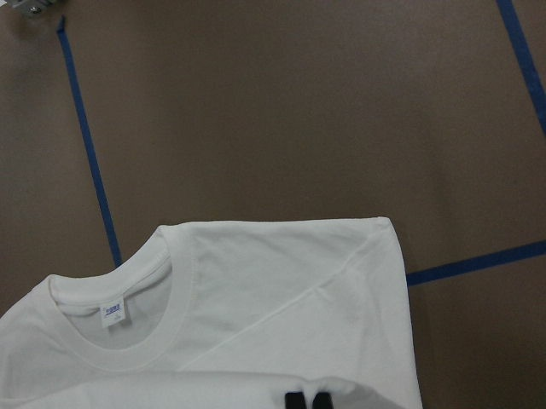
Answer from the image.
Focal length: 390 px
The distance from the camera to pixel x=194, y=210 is 374mm.
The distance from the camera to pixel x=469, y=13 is 309mm.
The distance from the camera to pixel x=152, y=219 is 387mm.
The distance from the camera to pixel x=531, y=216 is 294mm.
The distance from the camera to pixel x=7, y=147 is 443mm.
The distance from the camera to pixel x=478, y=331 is 303mm.
